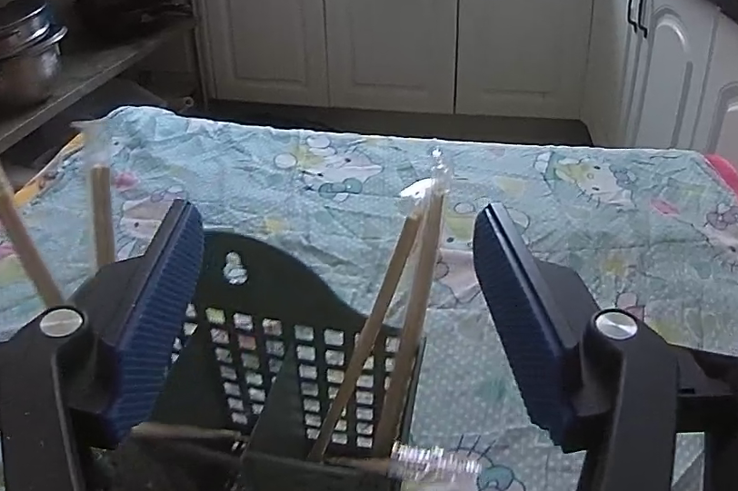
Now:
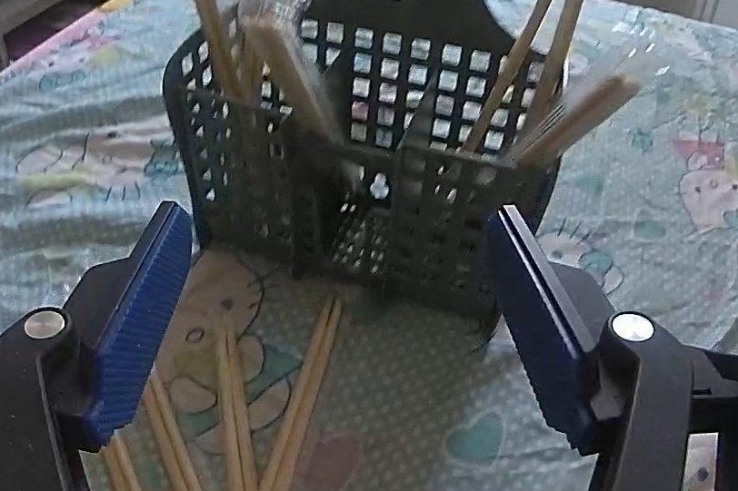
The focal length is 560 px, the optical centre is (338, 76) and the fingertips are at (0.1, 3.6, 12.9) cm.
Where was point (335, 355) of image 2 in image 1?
out of view
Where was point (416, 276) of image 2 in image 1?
out of view
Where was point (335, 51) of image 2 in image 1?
[192, 325]
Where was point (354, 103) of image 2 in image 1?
[220, 367]
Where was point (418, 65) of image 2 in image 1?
[273, 340]
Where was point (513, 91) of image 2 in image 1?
[374, 360]
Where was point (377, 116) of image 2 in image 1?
[245, 379]
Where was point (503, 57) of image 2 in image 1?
[357, 334]
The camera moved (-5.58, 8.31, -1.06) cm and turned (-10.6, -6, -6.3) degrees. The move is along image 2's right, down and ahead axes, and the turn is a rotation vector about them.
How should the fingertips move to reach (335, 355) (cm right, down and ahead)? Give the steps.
Same point in image 1: out of view, so can't triangulate
Depth ≈ 24.5 cm
Right of the camera ≈ -0.1 cm
Down from the camera ≈ 13.4 cm
Offset = (right, down, depth) − fingertips = (-0.1, 13.4, 24.5) − (0.1, 3.6, 12.9) = (-0.2, 9.8, 11.6) cm
Between the fingers? no
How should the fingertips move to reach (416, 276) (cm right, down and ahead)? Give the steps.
Same point in image 1: out of view, so can't triangulate
Depth ≈ 25.9 cm
Right of the camera ≈ 3.8 cm
Down from the camera ≈ 9.8 cm
Offset = (right, down, depth) − fingertips = (3.8, 9.8, 25.9) − (0.1, 3.6, 12.9) = (3.7, 6.2, 13.0) cm
Between the fingers? no
